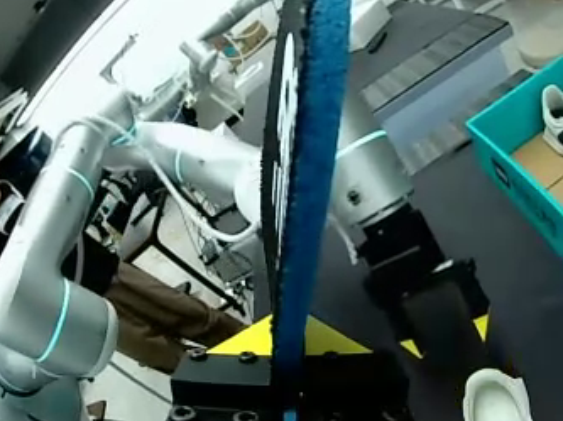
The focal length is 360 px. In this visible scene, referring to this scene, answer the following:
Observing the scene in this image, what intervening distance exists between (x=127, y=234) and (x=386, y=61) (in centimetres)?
185.0

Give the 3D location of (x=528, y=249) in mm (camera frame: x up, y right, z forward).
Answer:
(-76, 430, 512)

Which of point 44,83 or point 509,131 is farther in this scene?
point 44,83

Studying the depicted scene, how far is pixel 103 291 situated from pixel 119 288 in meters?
0.076

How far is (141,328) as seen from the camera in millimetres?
1459

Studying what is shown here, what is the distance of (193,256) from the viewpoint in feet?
9.525

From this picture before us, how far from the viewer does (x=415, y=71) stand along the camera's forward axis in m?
1.194

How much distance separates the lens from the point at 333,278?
79.6cm

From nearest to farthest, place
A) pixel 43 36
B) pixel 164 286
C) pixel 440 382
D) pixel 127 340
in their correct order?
pixel 440 382 → pixel 127 340 → pixel 164 286 → pixel 43 36

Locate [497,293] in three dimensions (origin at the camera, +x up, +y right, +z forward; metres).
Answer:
(-0.146, 0.362, 0.508)

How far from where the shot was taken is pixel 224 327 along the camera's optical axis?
5.784 feet

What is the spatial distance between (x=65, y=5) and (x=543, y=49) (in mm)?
5262

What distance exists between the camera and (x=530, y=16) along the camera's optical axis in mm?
2180

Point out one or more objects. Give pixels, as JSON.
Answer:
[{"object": "insole", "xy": [300, 144]}]

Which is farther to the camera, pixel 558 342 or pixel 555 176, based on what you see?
pixel 555 176

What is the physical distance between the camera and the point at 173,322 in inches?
61.92

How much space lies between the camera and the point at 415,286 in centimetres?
36.9

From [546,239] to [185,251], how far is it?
2920 millimetres
